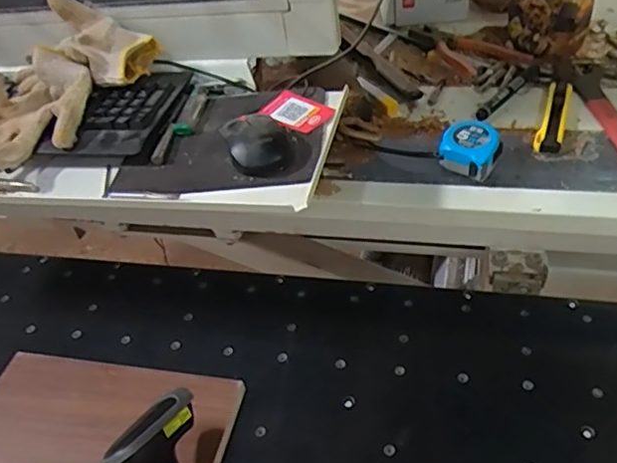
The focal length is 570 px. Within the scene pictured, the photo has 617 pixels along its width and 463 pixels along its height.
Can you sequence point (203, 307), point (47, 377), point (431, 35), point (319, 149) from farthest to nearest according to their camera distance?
1. point (431, 35)
2. point (203, 307)
3. point (47, 377)
4. point (319, 149)

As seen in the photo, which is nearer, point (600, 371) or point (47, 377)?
point (600, 371)

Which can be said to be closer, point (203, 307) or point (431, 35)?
point (203, 307)

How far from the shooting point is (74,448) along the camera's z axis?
62.7 centimetres

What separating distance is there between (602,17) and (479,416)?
678 mm

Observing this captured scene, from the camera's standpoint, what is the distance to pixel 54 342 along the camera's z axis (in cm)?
77.7

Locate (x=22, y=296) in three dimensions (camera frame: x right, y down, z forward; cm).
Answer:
(-42.2, 9.6, 86.1)

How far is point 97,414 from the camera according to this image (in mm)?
653

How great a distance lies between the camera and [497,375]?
25.15 inches

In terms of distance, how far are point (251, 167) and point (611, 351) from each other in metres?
0.459

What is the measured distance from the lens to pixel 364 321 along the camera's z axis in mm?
721

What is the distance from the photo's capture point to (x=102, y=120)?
2.172 ft

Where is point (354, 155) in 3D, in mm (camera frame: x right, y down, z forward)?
(59, -96, 734)

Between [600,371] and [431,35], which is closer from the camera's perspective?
[600,371]

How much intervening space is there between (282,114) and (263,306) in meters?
0.256

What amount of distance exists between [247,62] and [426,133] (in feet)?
0.816

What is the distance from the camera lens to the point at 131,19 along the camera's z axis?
0.741 m

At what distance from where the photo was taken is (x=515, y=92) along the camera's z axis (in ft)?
2.569

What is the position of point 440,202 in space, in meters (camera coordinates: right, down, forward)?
(0.152, -0.033, 0.658)

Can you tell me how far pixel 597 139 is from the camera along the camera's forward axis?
28.03 inches

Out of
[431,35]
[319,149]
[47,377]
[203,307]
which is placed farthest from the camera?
[431,35]

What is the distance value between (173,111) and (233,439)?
0.380m

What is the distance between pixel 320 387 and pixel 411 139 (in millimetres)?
334
